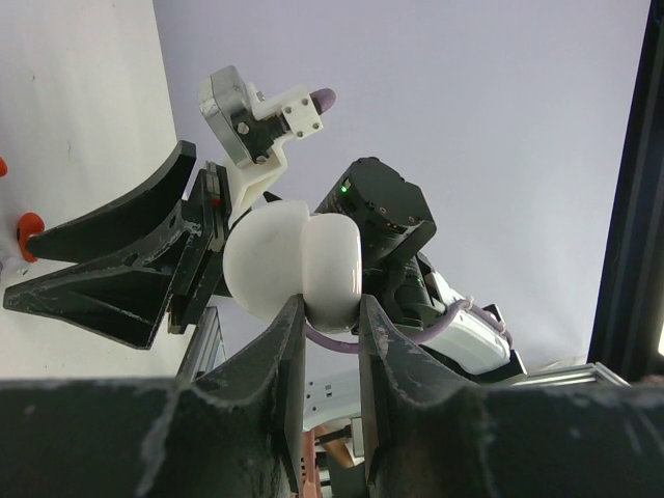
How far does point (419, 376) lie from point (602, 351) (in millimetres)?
2938

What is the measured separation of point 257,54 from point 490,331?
597 mm

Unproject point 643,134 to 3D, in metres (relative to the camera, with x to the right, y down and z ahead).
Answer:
(1.615, -0.602, 2.116)

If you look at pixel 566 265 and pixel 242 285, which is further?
pixel 566 265

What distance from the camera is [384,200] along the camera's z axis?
238 millimetres

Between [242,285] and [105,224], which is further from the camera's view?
[105,224]

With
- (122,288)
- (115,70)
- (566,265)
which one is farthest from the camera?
(566,265)

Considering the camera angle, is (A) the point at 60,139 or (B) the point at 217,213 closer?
(B) the point at 217,213

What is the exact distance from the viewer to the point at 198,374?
63.4 centimetres

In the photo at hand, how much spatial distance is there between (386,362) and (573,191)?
967mm

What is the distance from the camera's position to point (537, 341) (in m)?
1.015

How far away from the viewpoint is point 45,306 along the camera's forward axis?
0.225 metres

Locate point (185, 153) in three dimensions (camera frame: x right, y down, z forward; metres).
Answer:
(-0.093, -0.058, 0.245)

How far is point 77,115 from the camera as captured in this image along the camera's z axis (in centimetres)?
34.7

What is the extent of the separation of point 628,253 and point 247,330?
228.2 centimetres

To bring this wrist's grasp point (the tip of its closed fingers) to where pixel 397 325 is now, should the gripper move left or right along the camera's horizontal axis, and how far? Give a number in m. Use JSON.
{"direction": "right", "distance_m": 0.046}

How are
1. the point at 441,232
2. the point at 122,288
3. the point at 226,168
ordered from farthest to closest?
the point at 441,232 → the point at 226,168 → the point at 122,288

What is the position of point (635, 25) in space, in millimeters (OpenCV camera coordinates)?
(587, -441, 792)

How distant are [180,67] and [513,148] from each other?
0.663 meters

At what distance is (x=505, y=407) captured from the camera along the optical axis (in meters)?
0.033

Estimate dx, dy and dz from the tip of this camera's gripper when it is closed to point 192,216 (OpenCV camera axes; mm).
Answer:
(-73, -36, 60)

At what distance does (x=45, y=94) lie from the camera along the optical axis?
0.301m

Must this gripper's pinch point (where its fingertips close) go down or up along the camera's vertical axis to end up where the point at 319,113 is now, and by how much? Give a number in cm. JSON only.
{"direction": "up", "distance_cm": 8.6}

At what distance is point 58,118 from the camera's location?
1.043 feet

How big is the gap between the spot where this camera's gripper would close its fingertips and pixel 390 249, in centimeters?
11.7

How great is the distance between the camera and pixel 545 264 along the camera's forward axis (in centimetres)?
94.3

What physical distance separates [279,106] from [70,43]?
27.8cm
